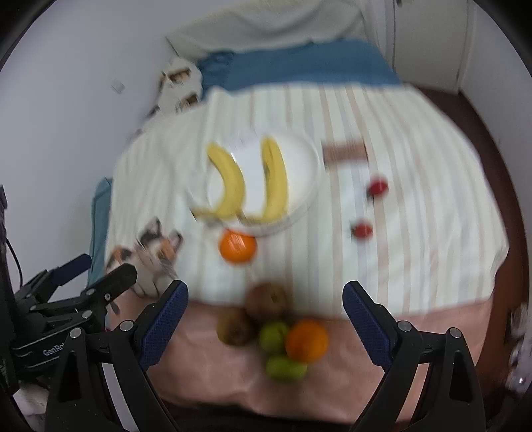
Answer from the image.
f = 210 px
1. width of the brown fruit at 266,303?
0.065m
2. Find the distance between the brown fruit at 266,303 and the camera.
0.269m
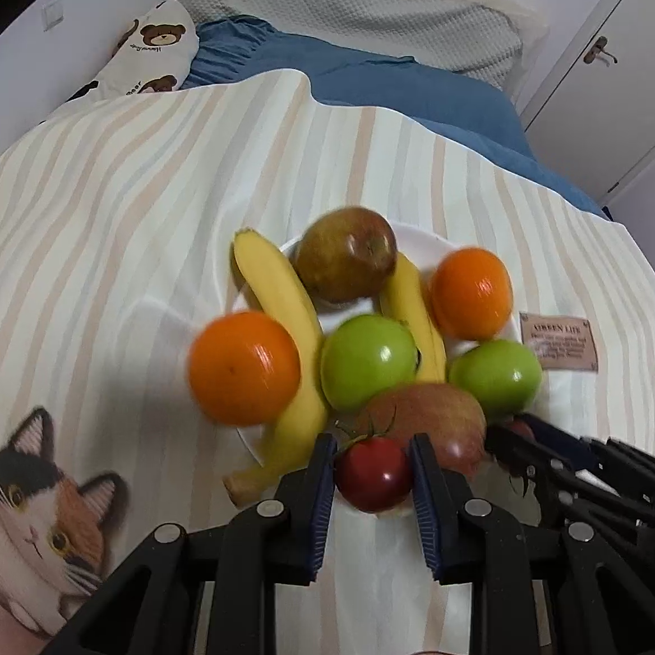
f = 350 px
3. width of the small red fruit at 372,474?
0.025m
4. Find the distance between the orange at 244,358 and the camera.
0.162m
